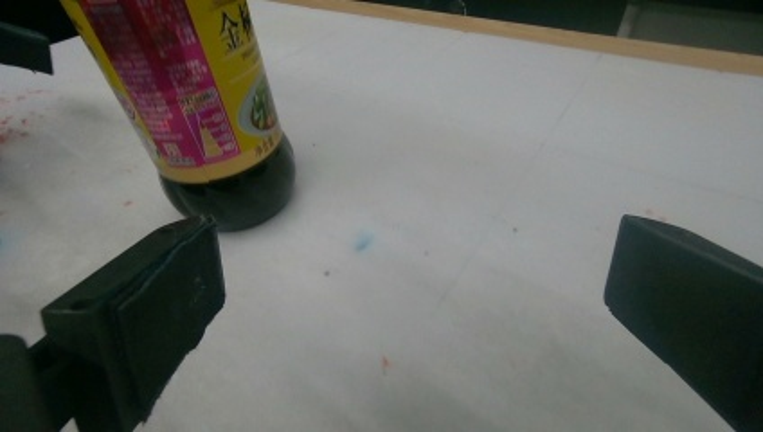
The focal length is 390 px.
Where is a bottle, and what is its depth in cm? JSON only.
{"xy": [193, 108], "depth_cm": 14.8}
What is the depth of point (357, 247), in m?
0.183
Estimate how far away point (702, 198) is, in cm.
19.2
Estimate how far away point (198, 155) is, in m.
0.161
